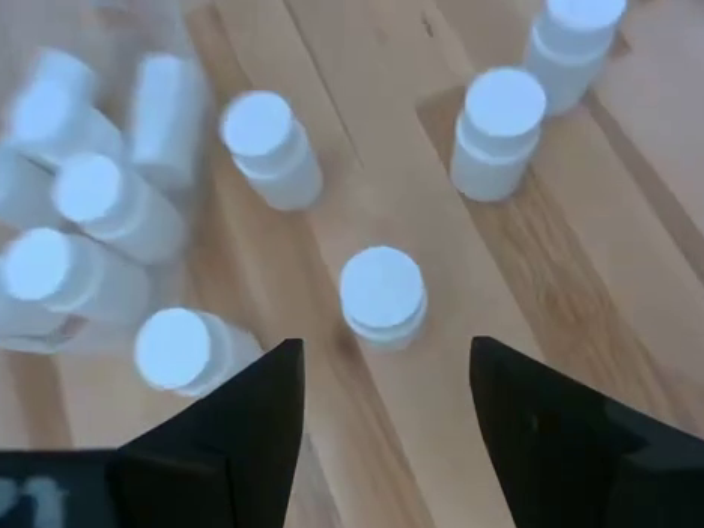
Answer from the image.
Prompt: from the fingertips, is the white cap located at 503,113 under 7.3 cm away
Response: No

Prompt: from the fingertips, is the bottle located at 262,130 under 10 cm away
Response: No

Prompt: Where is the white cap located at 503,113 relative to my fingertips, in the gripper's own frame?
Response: Right by 5.8 cm, up by 5.0 cm, forward by 13.2 cm

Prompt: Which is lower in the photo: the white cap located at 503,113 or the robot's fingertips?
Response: The robot's fingertips

